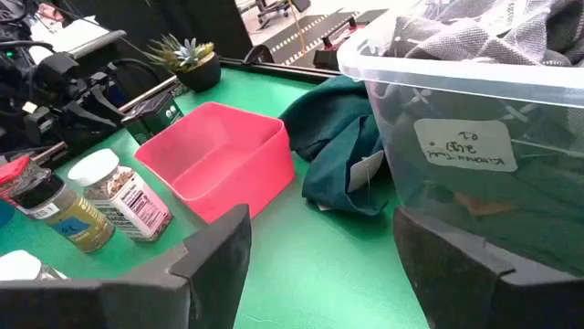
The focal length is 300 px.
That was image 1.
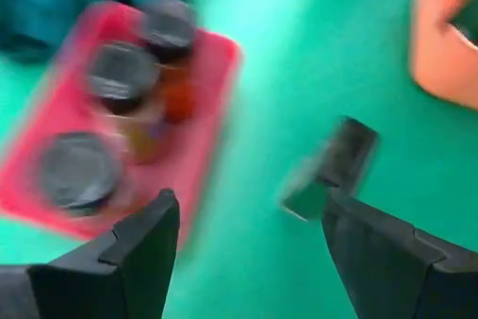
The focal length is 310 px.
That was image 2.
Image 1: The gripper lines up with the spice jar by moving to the left.
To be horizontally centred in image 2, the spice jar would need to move right.
